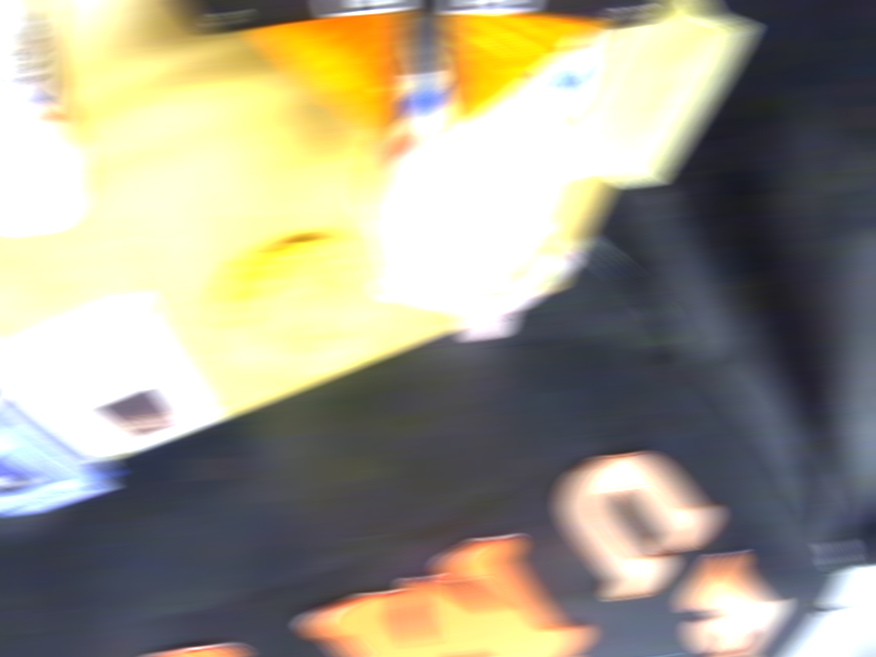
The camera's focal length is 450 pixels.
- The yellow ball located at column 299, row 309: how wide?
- 6.1 inches
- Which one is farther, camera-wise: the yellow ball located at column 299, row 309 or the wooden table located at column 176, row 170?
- the yellow ball
